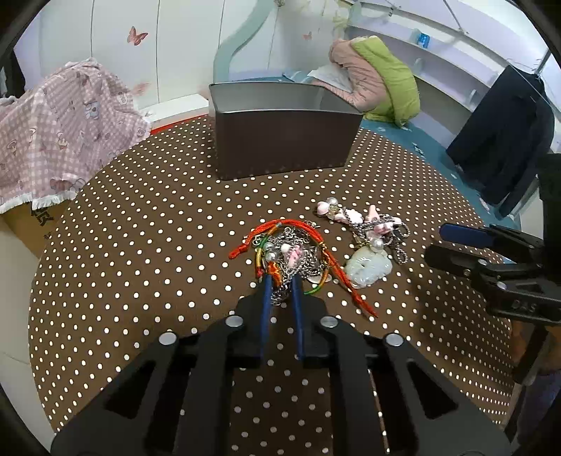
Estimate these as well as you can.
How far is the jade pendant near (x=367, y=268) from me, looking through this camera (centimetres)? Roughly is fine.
15 centimetres

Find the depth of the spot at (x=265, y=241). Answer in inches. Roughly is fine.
6 inches

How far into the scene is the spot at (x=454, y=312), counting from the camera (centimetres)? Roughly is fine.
13 centimetres

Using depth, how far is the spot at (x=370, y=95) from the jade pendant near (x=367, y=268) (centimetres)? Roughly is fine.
124 centimetres

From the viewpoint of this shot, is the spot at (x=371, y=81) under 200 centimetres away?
yep

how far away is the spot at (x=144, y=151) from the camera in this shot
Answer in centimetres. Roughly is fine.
21 centimetres

